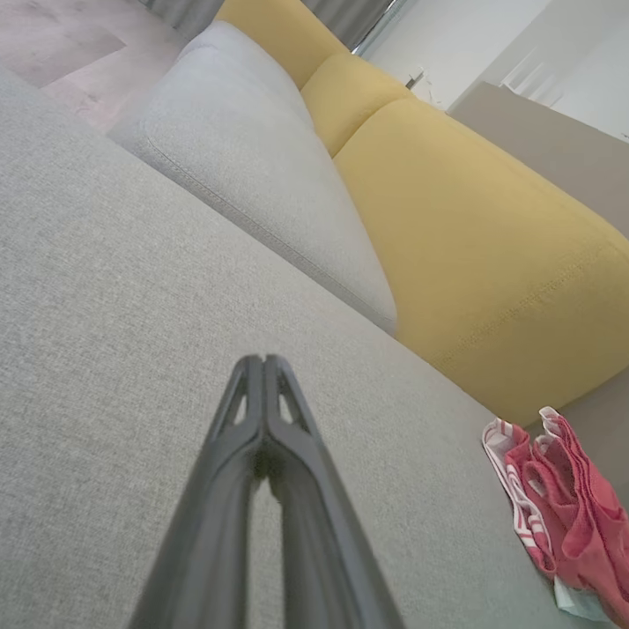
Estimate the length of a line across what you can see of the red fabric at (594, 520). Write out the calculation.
True size ≈ 6.4 cm
Edges: (550, 540), (622, 508)
Apparent size = √((622 − 550)² + (540 − 508)²) = 79 px
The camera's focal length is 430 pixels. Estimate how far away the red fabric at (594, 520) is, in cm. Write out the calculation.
Depth = focal length × true size / apparent size = 430 × 6.4 / 79 = 34.8 cm
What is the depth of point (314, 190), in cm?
79.4
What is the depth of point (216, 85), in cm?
90.1
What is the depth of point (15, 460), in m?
0.158
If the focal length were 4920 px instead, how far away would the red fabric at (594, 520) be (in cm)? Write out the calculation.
Depth = focal length × true size / apparent size = 4920 × 6.4 / 79 = 398.6 cm
